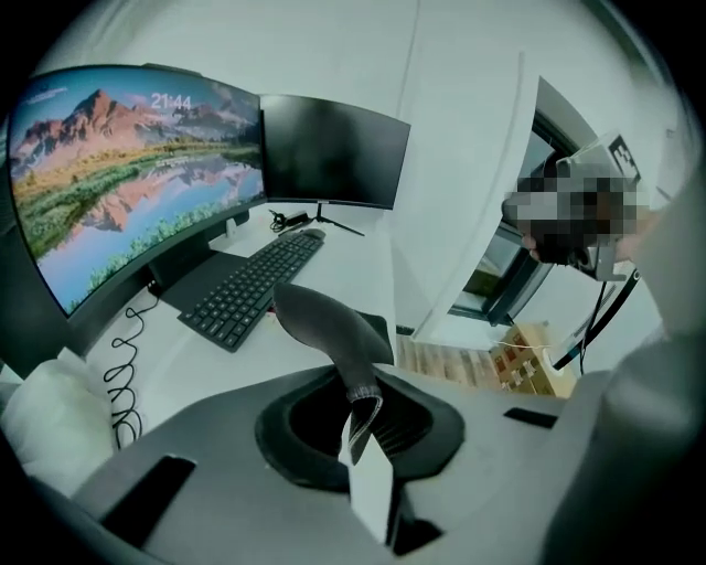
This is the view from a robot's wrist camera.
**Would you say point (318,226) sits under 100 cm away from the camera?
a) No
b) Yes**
b

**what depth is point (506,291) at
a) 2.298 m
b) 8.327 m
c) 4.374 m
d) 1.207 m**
d

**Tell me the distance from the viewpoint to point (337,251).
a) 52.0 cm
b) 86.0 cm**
a

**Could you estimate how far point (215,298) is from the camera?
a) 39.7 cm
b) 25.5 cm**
b

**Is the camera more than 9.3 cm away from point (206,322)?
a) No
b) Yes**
b

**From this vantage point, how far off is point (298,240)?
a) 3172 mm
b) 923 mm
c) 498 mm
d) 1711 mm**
c

